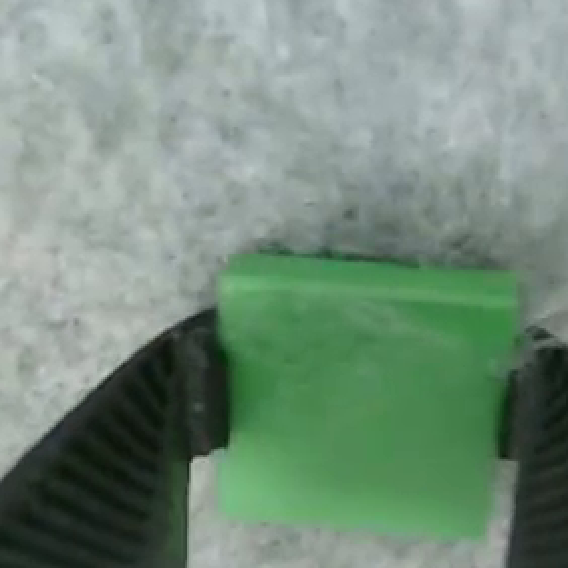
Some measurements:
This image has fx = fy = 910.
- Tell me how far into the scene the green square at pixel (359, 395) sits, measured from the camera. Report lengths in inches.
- 4.2 inches.
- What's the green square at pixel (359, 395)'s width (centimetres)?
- 3.2 centimetres.
